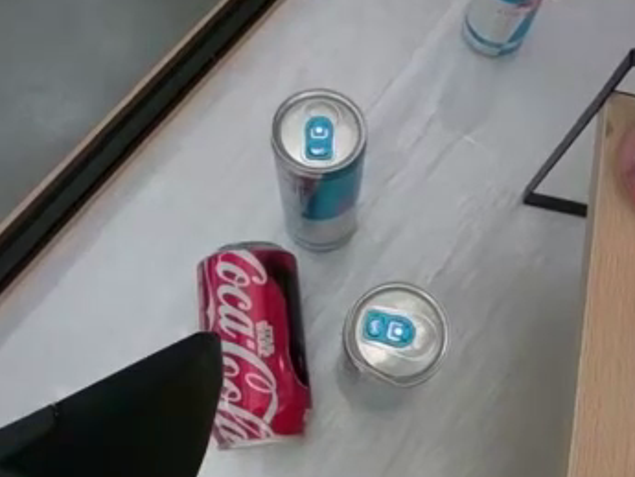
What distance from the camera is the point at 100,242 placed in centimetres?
44.6

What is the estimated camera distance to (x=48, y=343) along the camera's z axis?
0.423m

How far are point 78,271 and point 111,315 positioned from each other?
0.042 m

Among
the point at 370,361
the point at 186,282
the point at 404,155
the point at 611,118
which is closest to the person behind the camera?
the point at 370,361

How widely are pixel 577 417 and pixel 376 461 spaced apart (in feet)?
0.557

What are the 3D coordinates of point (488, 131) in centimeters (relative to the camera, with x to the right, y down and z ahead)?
(13.9, -8.7, 47.5)

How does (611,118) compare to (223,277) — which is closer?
(611,118)

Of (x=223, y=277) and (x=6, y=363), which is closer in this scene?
(x=223, y=277)

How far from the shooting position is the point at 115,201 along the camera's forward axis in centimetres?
45.7

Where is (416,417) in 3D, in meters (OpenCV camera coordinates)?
(0.069, 0.123, 0.404)

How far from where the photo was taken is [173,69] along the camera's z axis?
479 millimetres

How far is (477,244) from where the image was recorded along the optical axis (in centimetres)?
44.5

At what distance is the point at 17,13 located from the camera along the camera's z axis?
1.544 metres

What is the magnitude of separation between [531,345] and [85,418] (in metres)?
0.395

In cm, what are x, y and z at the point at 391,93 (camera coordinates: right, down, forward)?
(6.1, -11.9, 48.7)

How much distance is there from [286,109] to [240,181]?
0.140 m

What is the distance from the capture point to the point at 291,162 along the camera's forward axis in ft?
1.061

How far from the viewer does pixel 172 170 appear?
0.465 m

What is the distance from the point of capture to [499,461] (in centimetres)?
39.4

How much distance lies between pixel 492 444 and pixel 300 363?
5.82 inches

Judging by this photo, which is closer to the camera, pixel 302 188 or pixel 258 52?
pixel 302 188

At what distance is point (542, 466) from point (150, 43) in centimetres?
140.5

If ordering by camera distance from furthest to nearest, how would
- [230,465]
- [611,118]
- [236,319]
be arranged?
[230,465] → [236,319] → [611,118]
